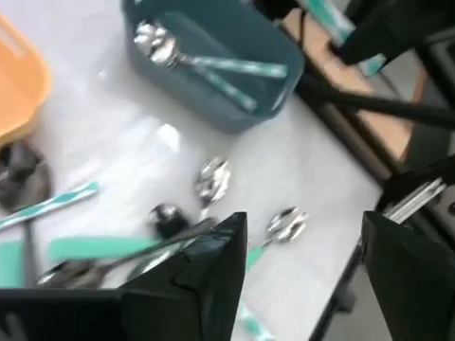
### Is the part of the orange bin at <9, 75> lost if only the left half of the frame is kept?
no

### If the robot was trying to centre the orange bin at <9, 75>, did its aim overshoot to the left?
no

